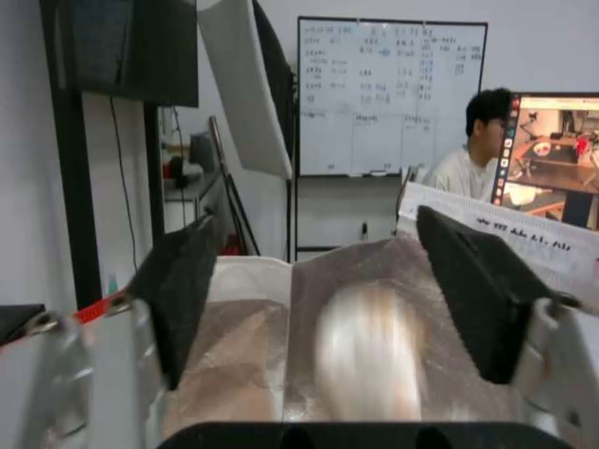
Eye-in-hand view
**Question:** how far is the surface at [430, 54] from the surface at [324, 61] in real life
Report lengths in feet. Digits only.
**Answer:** 3.1

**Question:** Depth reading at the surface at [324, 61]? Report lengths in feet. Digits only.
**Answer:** 8.1

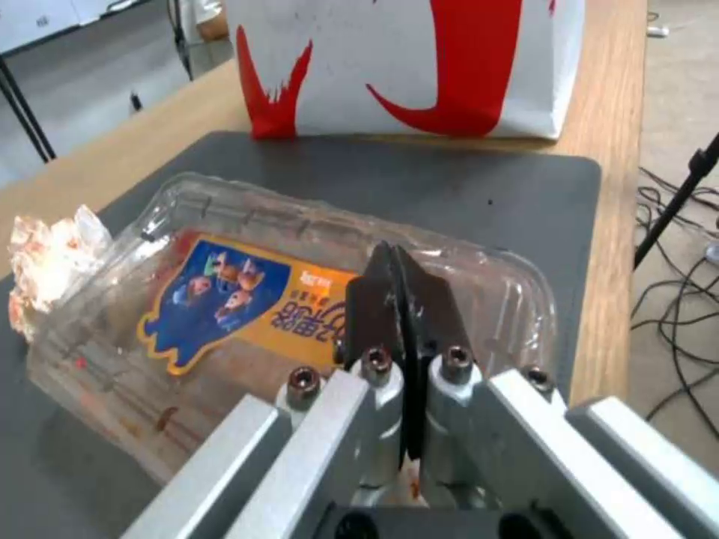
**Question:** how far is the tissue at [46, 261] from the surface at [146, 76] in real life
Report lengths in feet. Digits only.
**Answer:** 9.8

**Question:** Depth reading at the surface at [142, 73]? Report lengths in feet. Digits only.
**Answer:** 8.6

